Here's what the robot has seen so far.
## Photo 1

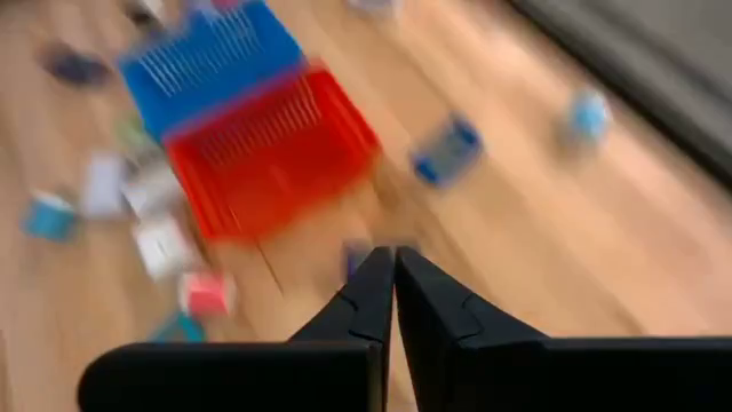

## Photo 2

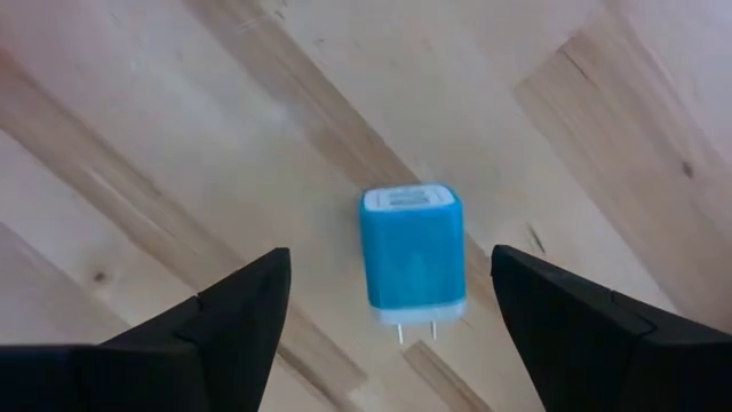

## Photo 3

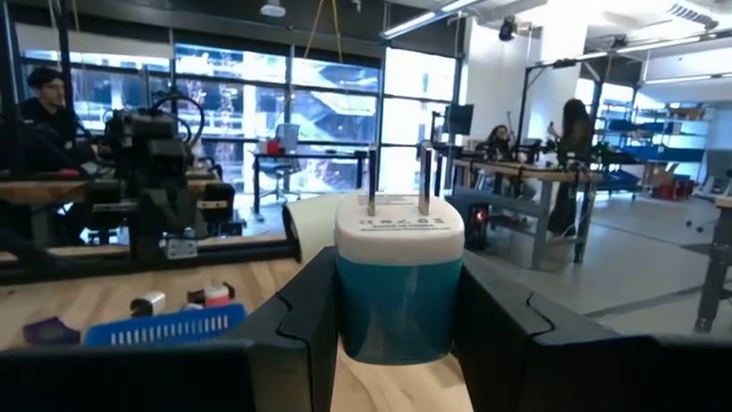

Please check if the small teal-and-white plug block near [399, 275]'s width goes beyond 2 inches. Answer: No
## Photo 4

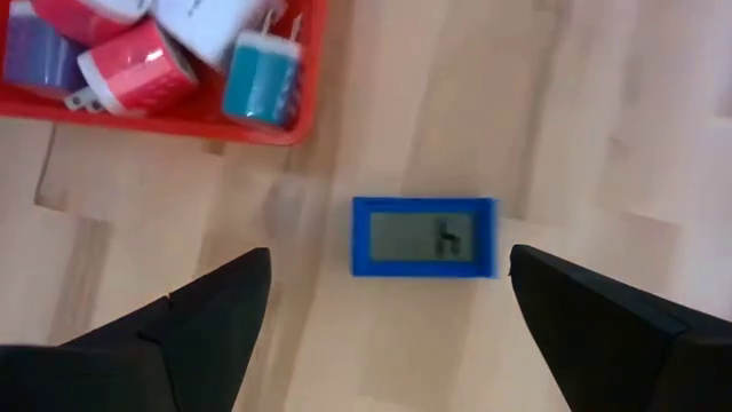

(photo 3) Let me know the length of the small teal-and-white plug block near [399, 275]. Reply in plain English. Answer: Approximately 1.7 inches.
